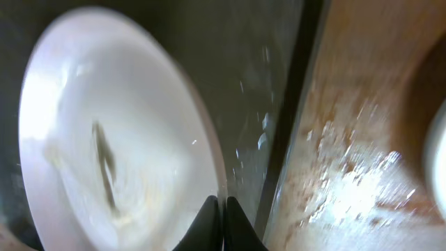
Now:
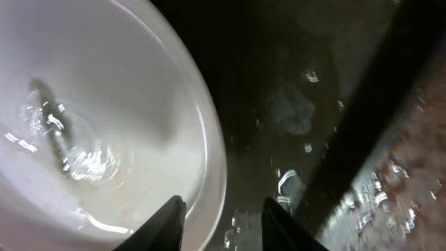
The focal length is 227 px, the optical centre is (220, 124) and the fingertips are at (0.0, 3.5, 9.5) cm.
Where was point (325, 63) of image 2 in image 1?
[271, 48]
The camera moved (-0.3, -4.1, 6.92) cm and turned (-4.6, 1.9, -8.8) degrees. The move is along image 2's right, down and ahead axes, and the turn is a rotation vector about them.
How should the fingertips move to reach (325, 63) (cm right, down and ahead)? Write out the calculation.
Match in image 1: (271, 48)
Lens distortion: small
Without the rotation = (271, 48) rotated by (4.6, -1.9, 8.8) degrees = (277, 36)
Disparity in x = 277 − 325 = -48 px
Pixels from centre = 277 − 220 = 57 px
Depth = (focal length × move right − pixels from centre × move ahead) / disparity = (227 × (-0.3) − 57 × 6.92) / (-48) = (-68.1 − 394.44) / (-48) = -462.54 / (-48) = 9.6 cm
Right of the camera = (x − centre x) × depth / focal length = (325 − 220) × 9.6 / 227 = 4.4 cm
Down from the camera = (y − centre y) × depth / focal length = (63 − 124) × 9.6 / 227 = -2.6 cm
From the fingertips = (right, down, depth) − fingertips = (4.4, -2.6, 9.6) − (0.0, 3.5, 9.5) = (4.4, -6.1, 0.1) cm
Is that point where the fingertips would close? no
